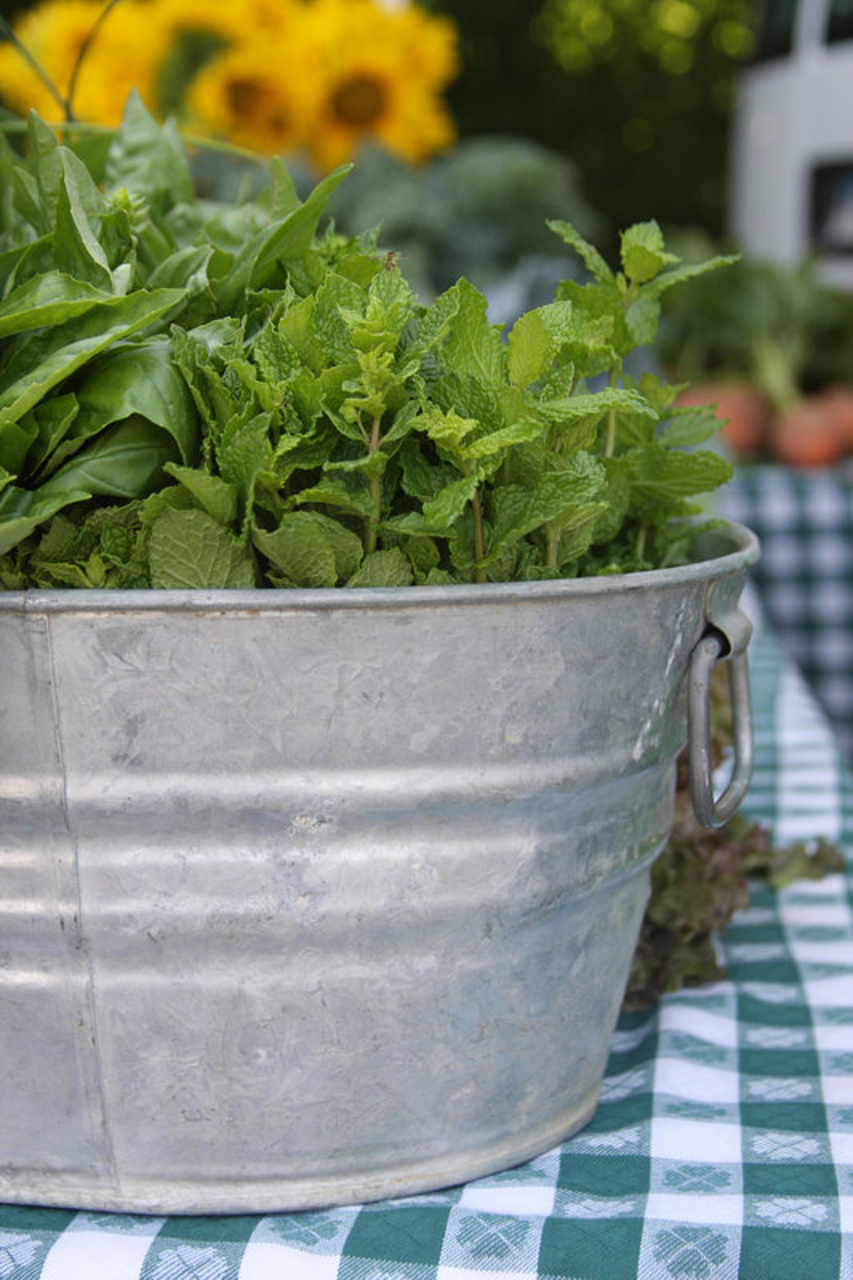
Input: What's the camera's distance to the green plant in background near (466,208) in mm? A rough figure will do. Reply in plain English.
Output: The distance from the camera to the green plant in background near (466,208) is 1807 millimetres.
Input: Which of the tub handle near (703,730) and the sunflower near (252,100) is at the front, depth-wise? Reply in plain English.
Output: Of the tub handle near (703,730) and the sunflower near (252,100), the shallower in depth is the tub handle.
Input: Find the distance between the herb stem near (375,490) and the camera. (in mm) A rough figure will do. Reply in plain English.
Output: Measured from the camera, the herb stem near (375,490) is 801 millimetres away.
Input: Say the depth of the green leaf near (276,245). (in mm) A rough figure will do. Reply in plain English.
Output: The depth of the green leaf near (276,245) is 842 millimetres.
